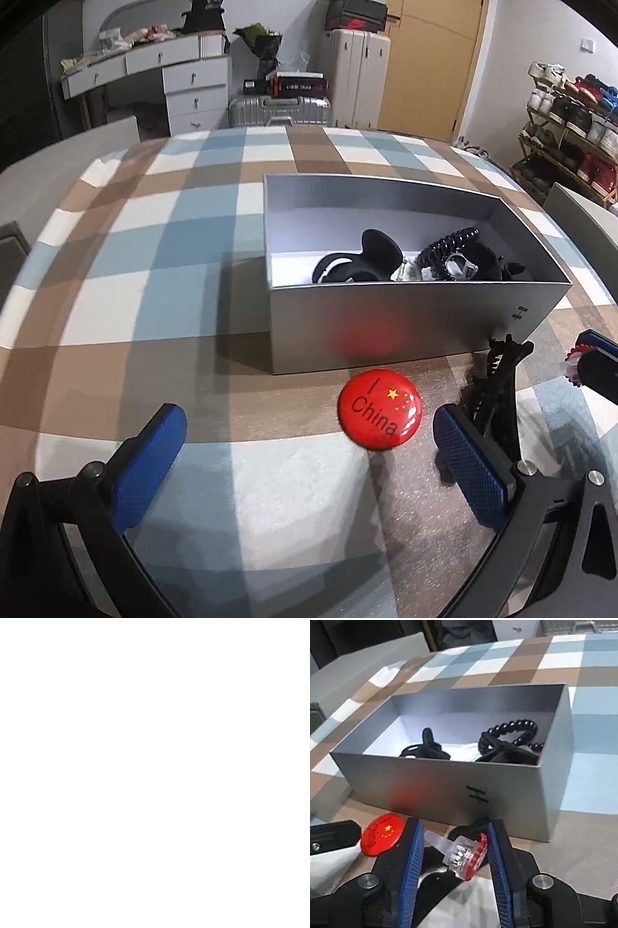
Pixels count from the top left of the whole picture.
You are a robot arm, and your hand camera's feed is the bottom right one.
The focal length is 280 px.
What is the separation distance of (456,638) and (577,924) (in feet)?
6.802

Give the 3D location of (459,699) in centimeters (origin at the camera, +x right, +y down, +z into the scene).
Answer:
(-0.4, -6.7, 24.6)

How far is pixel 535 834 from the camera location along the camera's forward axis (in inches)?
6.75

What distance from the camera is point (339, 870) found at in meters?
0.204

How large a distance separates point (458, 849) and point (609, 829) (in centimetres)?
10.6

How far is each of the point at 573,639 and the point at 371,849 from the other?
47.0 cm

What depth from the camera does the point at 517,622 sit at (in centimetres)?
152.7

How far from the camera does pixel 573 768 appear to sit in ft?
0.703

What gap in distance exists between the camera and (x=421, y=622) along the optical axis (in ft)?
6.239

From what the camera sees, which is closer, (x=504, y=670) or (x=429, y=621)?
(x=504, y=670)

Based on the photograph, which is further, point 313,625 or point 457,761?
point 313,625

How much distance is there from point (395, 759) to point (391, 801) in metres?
0.058

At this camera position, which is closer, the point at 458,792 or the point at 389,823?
the point at 458,792

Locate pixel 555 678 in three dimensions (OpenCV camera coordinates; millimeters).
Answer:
(121, -123, 340)

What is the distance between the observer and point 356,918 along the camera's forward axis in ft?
0.197

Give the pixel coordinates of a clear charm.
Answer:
[465, 855]

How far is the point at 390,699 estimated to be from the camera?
0.281 metres

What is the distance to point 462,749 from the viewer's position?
0.908ft
